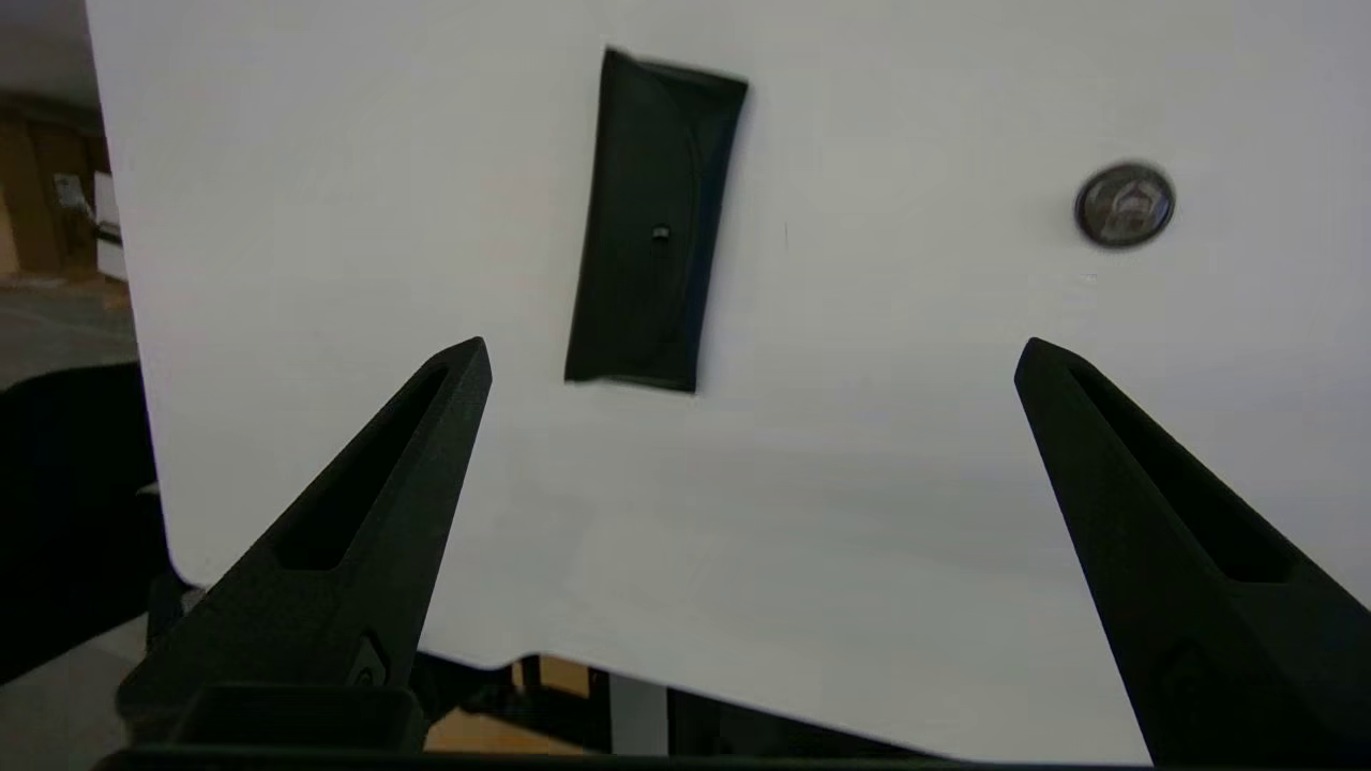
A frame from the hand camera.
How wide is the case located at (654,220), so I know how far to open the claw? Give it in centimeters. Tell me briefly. Probably around 6.7 cm.
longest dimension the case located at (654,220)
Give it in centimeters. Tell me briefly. About 16.6 cm, I think.
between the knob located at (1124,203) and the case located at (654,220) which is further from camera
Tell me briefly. It would be the case.
